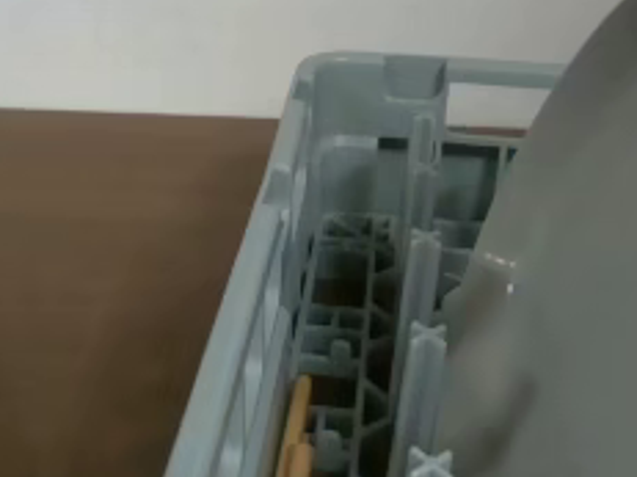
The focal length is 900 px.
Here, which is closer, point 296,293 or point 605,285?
point 605,285

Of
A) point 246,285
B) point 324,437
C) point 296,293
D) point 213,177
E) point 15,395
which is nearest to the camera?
point 246,285

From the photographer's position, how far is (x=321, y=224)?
46.7 cm

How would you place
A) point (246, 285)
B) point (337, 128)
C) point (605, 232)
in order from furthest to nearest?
point (337, 128) → point (605, 232) → point (246, 285)

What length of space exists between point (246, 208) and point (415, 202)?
0.347ft

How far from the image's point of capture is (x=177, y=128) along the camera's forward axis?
61.0 centimetres

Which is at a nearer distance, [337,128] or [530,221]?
[530,221]

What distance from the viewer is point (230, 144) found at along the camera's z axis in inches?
23.28

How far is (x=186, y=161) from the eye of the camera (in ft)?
1.851

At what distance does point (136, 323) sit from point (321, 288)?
9.2cm

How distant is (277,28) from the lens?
1.953 ft

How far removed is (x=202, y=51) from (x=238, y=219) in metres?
0.156

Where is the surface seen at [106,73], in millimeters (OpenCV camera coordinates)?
(-148, -115, 610)

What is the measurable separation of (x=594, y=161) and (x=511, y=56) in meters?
0.323

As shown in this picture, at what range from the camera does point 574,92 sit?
0.304 meters

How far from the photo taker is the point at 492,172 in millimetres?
480

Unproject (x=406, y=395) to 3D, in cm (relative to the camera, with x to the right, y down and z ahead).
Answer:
(2.5, 4.6, 26.7)

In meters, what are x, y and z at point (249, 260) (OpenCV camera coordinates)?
(-0.022, 0.007, 0.276)

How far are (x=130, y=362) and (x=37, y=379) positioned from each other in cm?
4.1

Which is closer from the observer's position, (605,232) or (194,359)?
(605,232)

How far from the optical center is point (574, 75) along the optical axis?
30.1 cm

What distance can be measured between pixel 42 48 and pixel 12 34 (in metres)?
0.022

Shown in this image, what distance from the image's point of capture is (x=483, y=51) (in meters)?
0.604
